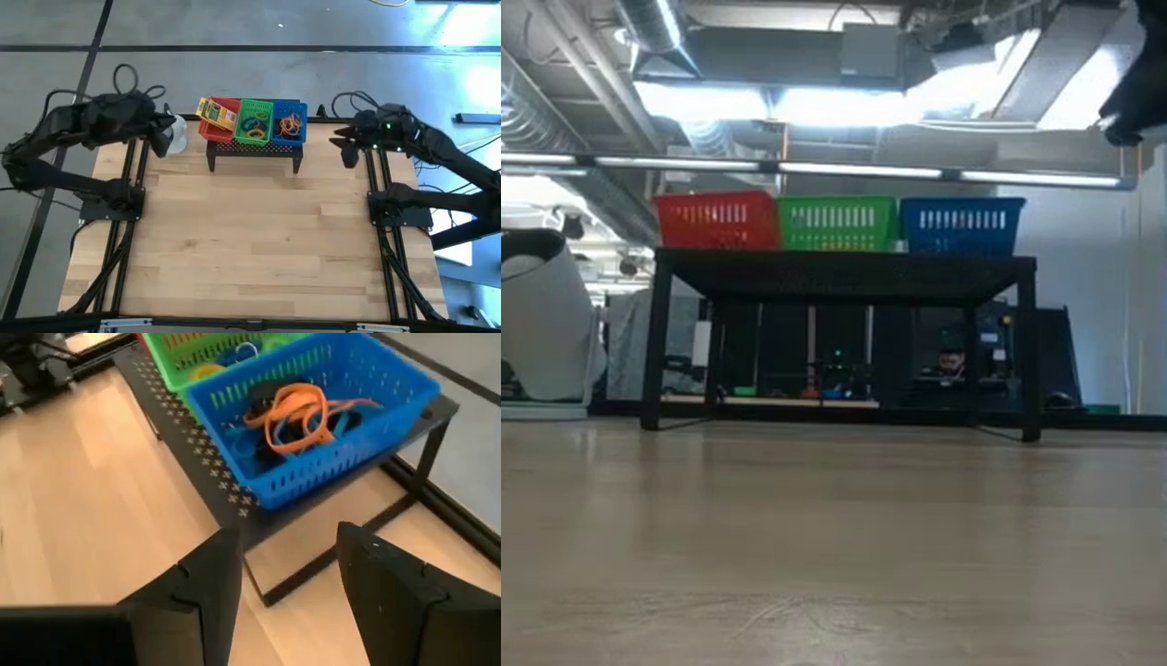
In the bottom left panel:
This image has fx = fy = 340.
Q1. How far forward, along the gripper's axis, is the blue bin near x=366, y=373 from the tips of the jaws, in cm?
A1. 19.6

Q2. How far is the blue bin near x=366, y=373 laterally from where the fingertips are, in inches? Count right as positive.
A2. +3.0

